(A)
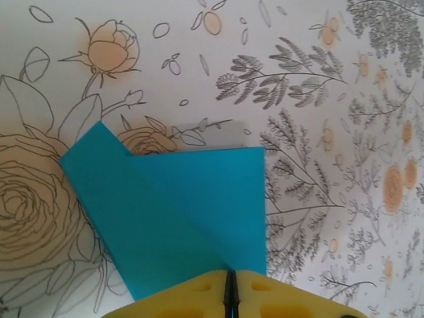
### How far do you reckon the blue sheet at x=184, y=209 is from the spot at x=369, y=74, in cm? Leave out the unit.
17.9

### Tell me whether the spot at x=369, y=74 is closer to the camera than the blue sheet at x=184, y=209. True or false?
false

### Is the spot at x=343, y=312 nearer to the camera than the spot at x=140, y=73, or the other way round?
spot at x=343, y=312

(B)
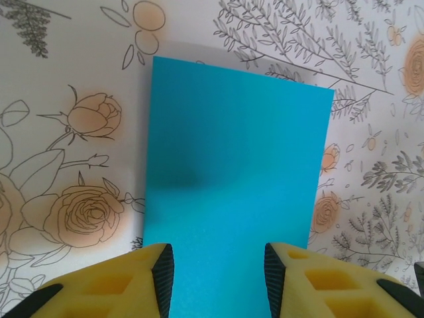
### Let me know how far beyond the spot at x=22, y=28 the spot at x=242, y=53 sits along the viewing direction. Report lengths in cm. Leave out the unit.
4.1

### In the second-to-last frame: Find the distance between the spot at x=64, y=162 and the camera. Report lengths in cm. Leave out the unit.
9.7

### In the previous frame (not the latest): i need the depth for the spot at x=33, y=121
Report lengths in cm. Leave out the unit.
9.3

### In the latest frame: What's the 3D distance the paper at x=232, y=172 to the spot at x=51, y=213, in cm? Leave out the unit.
7.5

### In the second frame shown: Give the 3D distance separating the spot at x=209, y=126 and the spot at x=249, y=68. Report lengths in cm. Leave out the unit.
3.9

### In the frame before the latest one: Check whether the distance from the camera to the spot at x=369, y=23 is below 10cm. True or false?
false

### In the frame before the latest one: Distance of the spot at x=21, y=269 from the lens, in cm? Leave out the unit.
9.1

